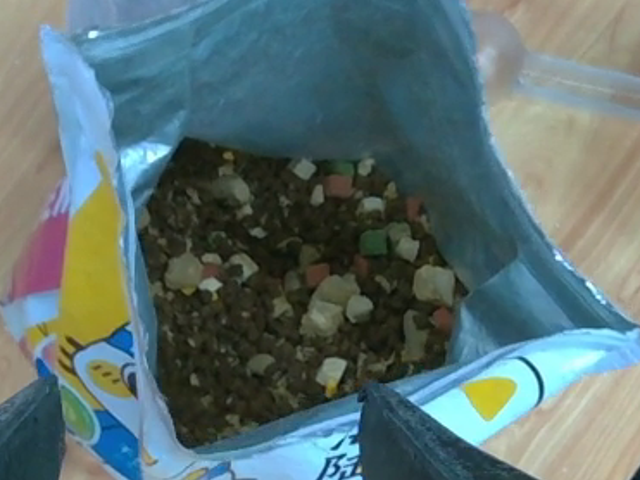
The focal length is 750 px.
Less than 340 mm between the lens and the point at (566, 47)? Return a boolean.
false
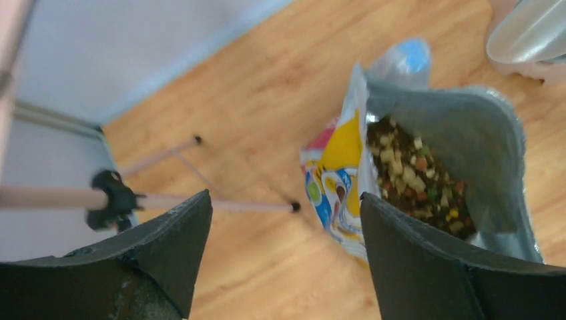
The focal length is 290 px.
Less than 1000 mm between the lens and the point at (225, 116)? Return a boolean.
true
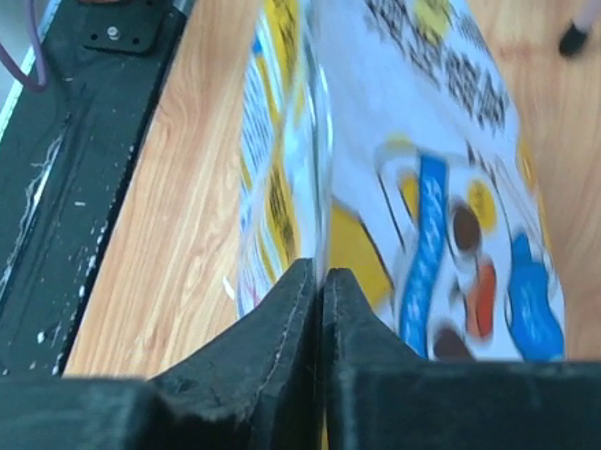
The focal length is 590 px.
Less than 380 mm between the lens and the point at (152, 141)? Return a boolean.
false
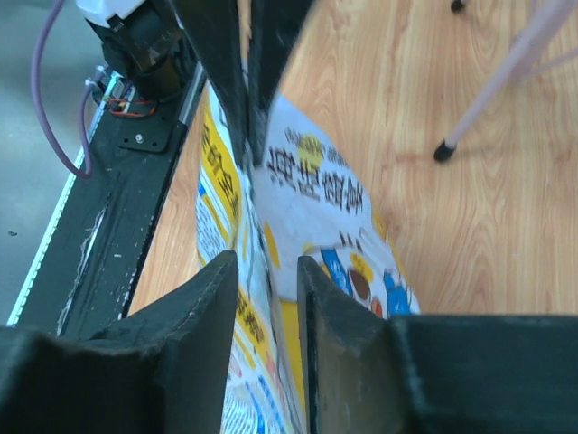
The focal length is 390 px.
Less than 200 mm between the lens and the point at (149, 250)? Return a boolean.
false
